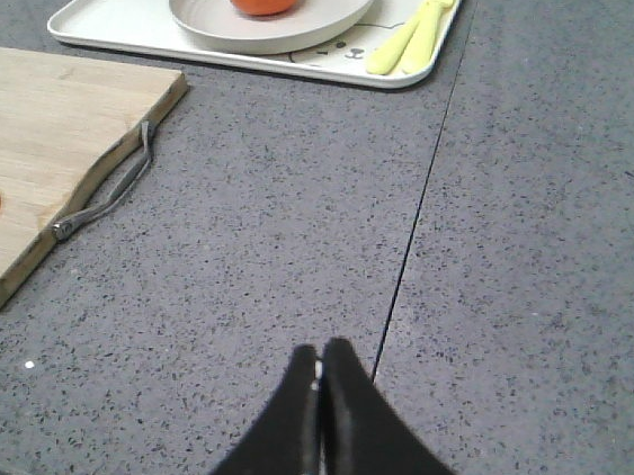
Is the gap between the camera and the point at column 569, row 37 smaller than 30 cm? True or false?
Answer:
False
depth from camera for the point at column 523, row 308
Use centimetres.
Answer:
30.0 cm
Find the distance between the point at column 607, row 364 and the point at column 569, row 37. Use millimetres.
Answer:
321 mm
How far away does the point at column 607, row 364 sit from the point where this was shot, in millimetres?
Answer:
276 mm
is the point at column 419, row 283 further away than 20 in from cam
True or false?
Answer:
False
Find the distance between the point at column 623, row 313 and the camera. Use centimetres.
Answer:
29.4 cm
